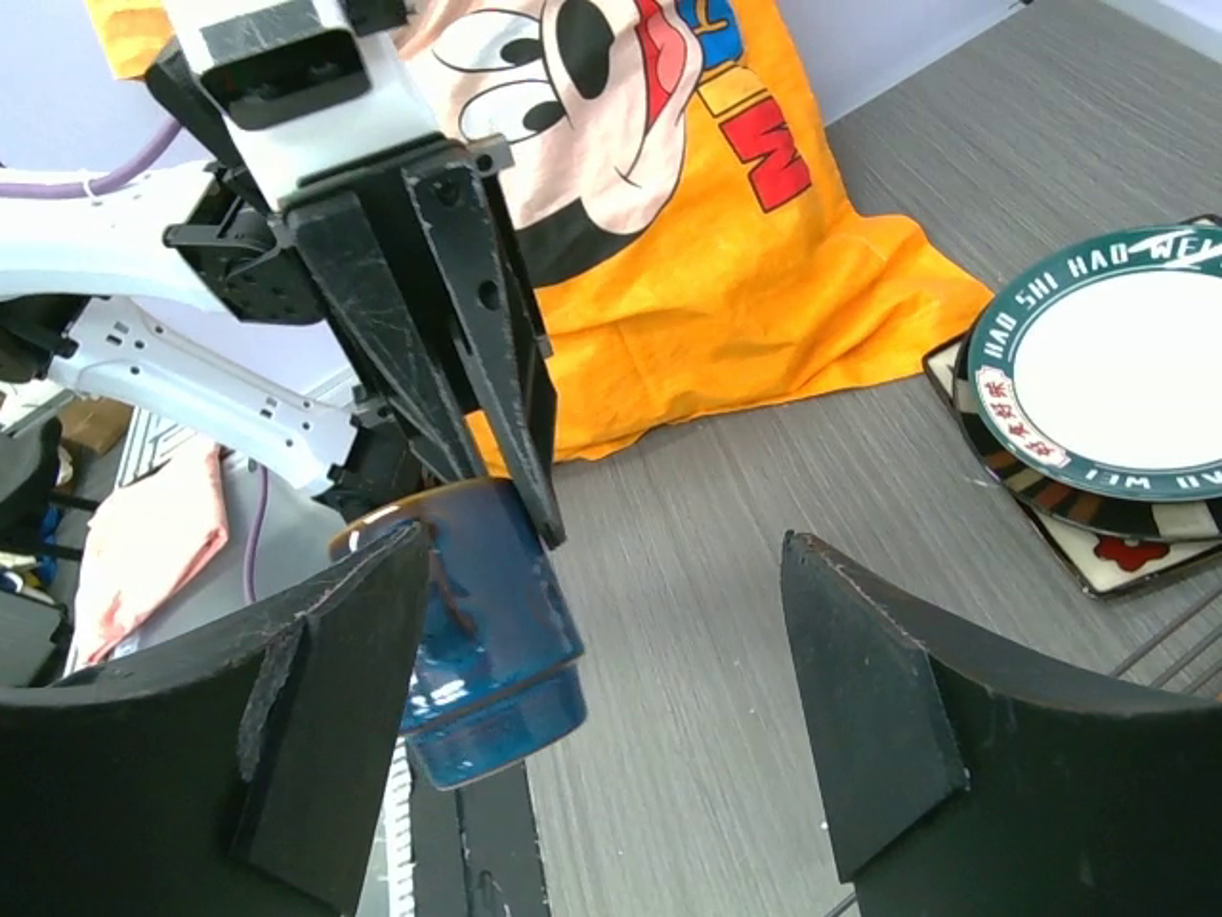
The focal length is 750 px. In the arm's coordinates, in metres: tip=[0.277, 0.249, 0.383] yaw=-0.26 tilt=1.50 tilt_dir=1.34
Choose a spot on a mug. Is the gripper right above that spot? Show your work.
Mug: pixel (493, 696)
Where the gripper would land: (883, 834)
Error right in the picture ≈ -0.057 m
Error up in the picture ≈ -0.008 m, after correcting for the viewing angle (in raw pixels, the point is above the landing spot)
Picture right, in the arm's axes = (cos(yaw), sin(yaw)) = (cos(-0.26), sin(-0.26)) = (0.966, -0.257)
Picture up, in the arm's axes = (-sin(yaw), cos(yaw)) = (0.257, 0.966)
Move = error right × picture right + error up × picture up = -0.057 × (0.966, -0.257) + (-0.008) × (0.257, 0.966) = (-0.057, 0.007) m
Goal = tip + move = (0.277, 0.249) + (-0.057, 0.007) = (0.220, 0.256) m
Length of the move = √((-0.057)² + 0.007²) = 0.057 m
Lined up (within 0.02 m)? 0.057 ≥ 0.02, so no
